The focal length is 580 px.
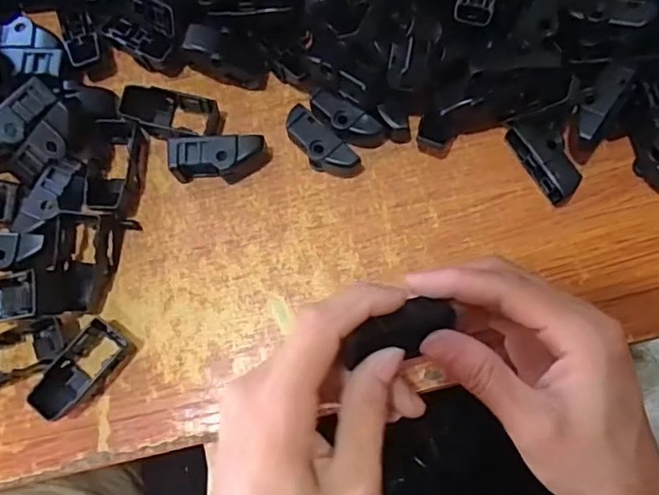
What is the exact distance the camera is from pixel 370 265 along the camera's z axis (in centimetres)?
30.8

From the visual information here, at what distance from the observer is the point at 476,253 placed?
30.5 cm

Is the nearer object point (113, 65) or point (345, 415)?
point (345, 415)

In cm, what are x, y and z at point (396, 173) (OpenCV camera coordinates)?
(3.7, -4.0, 31.9)

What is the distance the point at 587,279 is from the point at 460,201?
0.08m

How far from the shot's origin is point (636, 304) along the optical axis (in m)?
0.30

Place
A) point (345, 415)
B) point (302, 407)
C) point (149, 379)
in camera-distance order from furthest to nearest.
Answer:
point (149, 379) > point (345, 415) > point (302, 407)

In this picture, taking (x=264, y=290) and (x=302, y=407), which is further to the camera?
(x=264, y=290)

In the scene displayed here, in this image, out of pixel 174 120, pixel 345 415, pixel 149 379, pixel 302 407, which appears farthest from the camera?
pixel 174 120

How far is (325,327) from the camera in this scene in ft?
0.68

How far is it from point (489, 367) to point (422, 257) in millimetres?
87

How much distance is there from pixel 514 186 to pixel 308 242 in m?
0.12

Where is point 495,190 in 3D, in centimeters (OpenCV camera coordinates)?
(9.0, -3.1, 31.5)

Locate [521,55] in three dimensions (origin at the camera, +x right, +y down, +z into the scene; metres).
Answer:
(0.091, -0.091, 0.276)

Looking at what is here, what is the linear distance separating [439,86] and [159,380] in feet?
0.68

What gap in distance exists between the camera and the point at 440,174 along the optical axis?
12.51 inches

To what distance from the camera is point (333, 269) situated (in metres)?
0.31

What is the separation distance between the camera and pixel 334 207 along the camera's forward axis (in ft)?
1.03

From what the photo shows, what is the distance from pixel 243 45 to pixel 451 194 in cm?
14.0

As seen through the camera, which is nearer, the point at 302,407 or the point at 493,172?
the point at 302,407

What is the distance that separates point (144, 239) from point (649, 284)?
266 mm

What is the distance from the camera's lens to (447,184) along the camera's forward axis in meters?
0.32

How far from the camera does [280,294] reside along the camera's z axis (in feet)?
1.00
